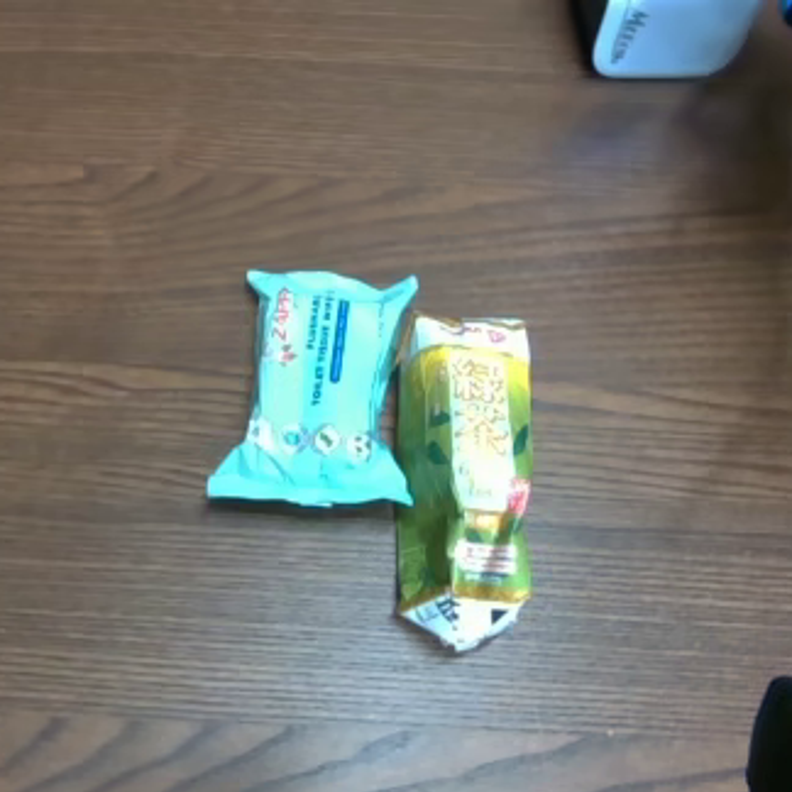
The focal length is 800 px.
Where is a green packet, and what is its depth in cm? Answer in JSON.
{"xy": [468, 455], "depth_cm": 31.9}
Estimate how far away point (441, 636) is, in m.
0.323
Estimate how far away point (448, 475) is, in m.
0.323
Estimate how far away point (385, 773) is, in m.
0.317
